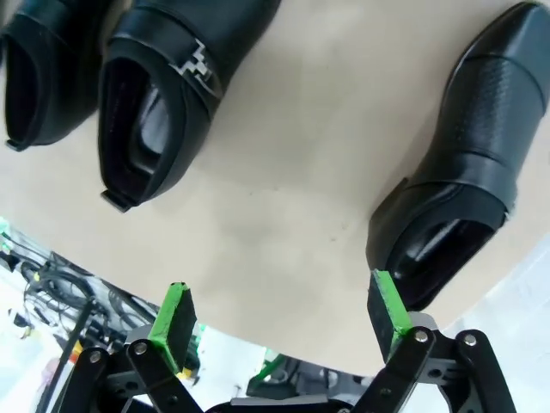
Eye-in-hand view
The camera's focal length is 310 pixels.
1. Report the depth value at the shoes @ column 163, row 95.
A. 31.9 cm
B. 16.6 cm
B.
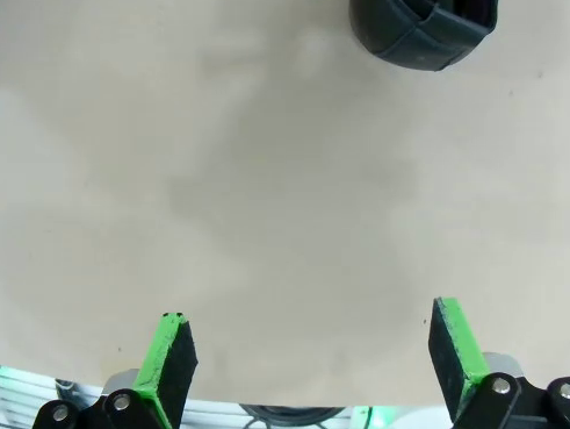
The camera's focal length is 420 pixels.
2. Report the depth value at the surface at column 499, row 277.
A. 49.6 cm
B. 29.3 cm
B.
